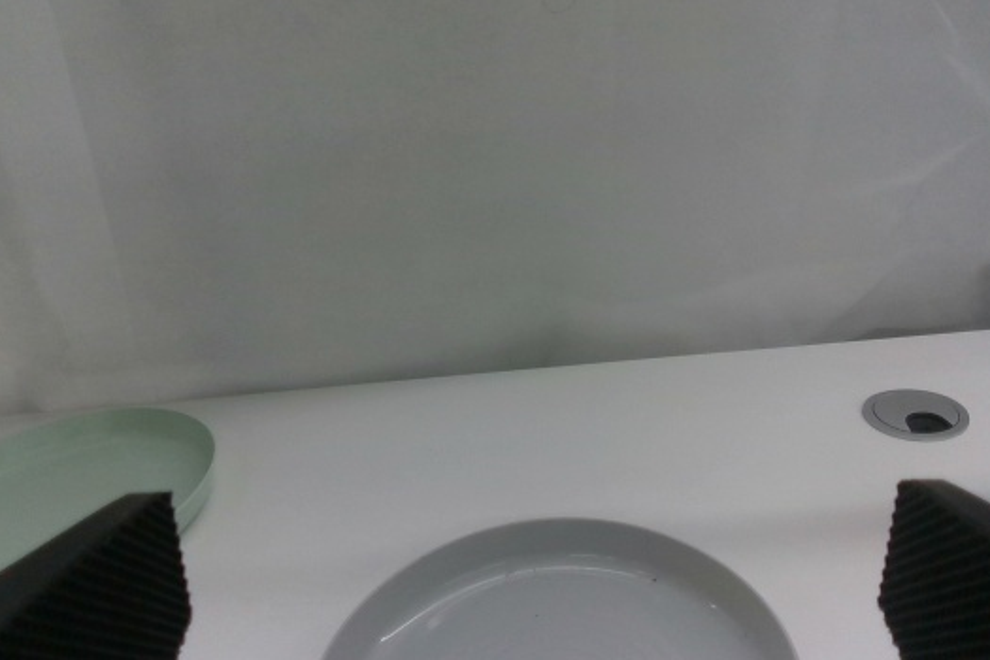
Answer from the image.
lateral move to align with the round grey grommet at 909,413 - Right: 23 centimetres
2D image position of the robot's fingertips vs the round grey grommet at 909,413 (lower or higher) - Lower
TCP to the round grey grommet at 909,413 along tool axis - 35 centimetres
